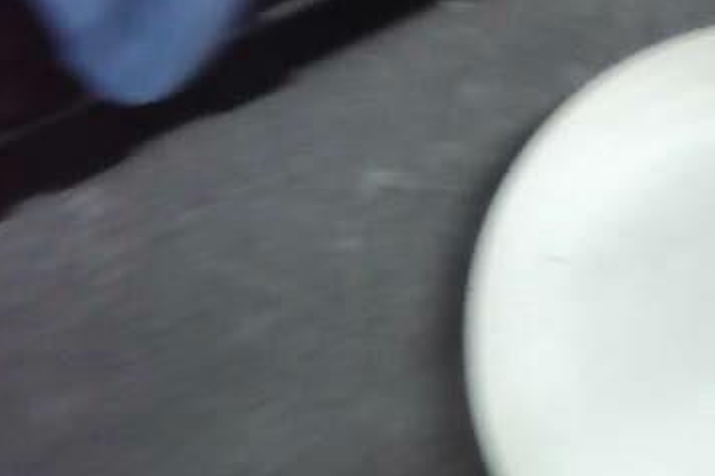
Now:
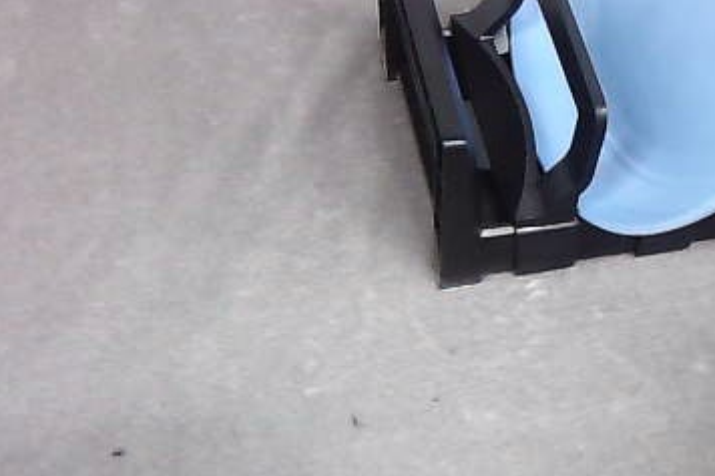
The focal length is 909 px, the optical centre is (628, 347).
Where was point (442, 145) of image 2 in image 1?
out of view
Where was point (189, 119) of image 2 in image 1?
out of view
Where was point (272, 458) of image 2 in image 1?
out of view
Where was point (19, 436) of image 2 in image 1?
out of view
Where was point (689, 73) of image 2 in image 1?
out of view
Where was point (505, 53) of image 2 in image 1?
out of view
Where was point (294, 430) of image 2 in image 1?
out of view
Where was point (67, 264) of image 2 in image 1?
out of view
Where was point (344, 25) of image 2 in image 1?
out of view
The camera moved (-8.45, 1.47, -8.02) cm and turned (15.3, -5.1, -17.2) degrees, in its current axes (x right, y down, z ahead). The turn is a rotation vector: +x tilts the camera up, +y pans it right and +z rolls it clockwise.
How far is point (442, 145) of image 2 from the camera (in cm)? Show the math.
In image 1: out of view, so can't triangulate
Depth ≈ 28.5 cm
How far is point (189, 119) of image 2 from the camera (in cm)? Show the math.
In image 1: out of view, so can't triangulate
Depth ≈ 36.5 cm
